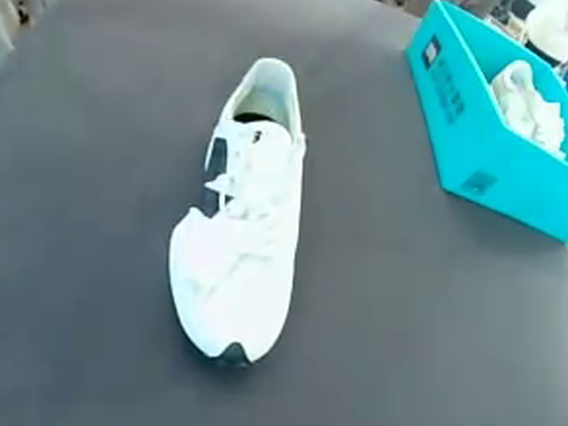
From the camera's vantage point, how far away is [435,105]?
605 millimetres

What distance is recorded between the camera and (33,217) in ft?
1.17

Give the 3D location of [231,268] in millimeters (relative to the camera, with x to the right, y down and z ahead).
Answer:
(-41, 43, 316)

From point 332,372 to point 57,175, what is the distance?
0.35 metres

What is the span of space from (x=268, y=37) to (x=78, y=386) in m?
0.58

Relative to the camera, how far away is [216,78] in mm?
539

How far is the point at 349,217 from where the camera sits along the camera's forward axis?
0.46 meters

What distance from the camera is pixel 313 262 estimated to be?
1.359 feet

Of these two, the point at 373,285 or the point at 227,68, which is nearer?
the point at 373,285

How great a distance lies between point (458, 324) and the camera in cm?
42.9

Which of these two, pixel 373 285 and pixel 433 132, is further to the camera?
pixel 433 132

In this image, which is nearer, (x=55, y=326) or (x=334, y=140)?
(x=55, y=326)

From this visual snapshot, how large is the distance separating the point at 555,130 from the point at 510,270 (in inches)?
11.30

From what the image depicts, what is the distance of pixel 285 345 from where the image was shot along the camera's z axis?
356 mm

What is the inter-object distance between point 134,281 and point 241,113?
0.22m

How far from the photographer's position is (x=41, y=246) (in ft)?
1.12

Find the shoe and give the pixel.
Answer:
[247, 217]

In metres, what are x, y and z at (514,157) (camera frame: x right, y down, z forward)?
(0.299, -0.087, 0.470)

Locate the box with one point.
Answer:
(506, 121)
